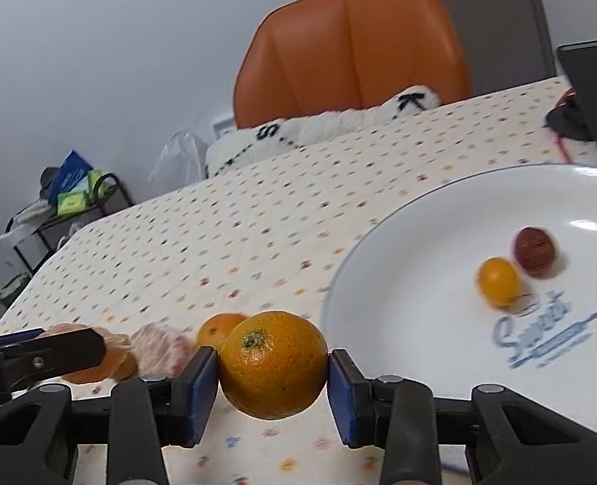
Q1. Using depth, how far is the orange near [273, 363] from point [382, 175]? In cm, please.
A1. 32.0 cm.

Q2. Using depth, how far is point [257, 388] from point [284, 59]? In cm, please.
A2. 82.8 cm.

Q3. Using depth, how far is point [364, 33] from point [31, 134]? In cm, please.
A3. 173.6 cm.

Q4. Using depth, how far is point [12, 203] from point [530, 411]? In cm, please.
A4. 251.5 cm.

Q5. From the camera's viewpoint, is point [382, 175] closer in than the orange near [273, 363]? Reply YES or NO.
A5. NO.

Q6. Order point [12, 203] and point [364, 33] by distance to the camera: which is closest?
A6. Point [364, 33].

